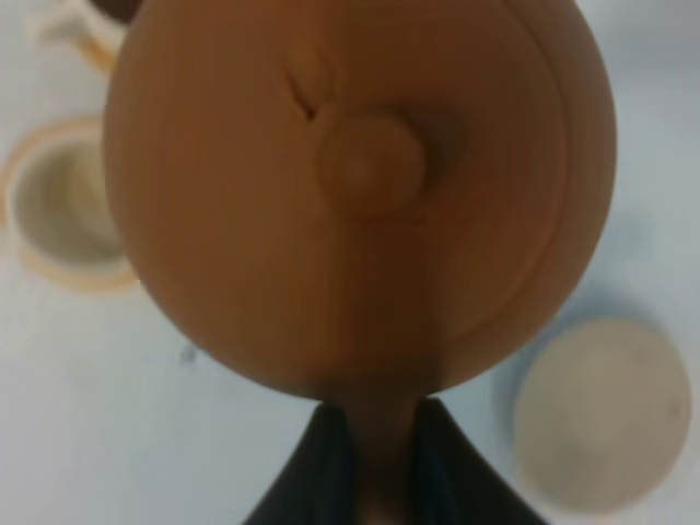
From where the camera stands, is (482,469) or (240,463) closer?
(482,469)

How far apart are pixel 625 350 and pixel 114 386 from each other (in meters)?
0.257

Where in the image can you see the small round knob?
[372,163]

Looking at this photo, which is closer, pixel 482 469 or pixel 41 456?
pixel 482 469

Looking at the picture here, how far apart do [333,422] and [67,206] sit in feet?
0.706

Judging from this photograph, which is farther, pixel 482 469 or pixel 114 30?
pixel 114 30

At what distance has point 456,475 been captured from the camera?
89 mm

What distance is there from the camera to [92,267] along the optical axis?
275 millimetres

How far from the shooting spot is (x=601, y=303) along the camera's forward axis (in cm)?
35.2

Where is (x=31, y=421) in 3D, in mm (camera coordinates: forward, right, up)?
(287, -137, -67)

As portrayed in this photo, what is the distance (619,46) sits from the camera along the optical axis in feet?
1.141

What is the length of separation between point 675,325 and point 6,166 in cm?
34.0

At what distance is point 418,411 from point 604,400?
27.9 centimetres

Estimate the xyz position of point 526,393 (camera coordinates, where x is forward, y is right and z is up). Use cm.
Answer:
(34.4, 8.9, -6.7)

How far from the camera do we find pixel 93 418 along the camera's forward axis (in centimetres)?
29.5

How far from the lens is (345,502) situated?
0.095 metres

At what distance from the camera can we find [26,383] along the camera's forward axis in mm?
287

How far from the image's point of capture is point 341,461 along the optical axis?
0.095 m
